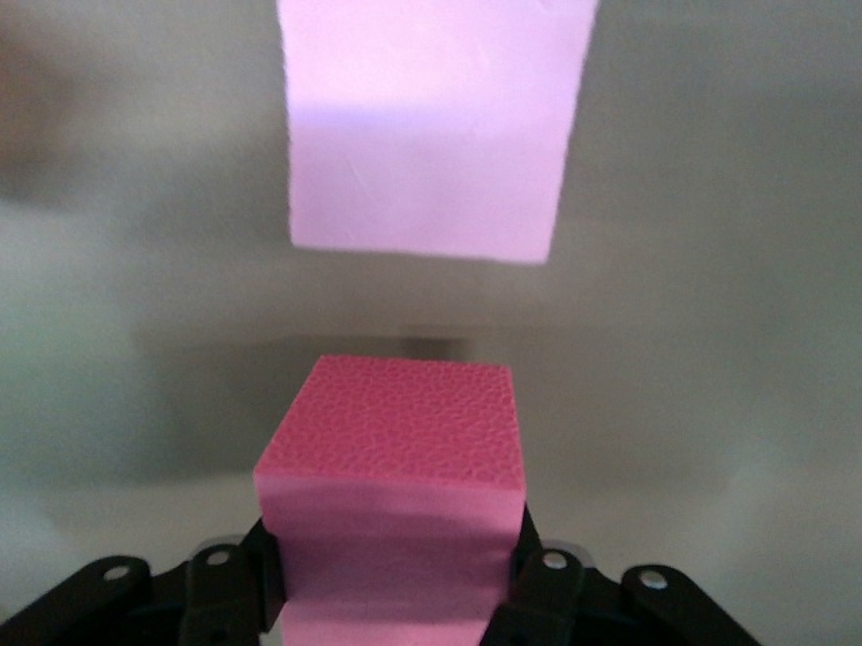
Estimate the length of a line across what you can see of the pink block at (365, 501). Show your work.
Actual span ~ 5.9 cm
Edges: (260, 501), (524, 501)
Span in the image = 524 - 260 = 264 px
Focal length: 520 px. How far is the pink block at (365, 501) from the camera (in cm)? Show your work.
Distance from the camera = focal length * actual span / span in the image = 520 * 5.9 / 264 = 11.6 cm
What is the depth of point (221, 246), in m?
0.191
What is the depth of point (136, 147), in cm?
17.2
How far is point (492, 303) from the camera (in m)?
0.204
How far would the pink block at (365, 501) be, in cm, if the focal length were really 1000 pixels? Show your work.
Distance from the camera = focal length * actual span / span in the image = 1000 * 5.9 / 264 = 22.3 cm
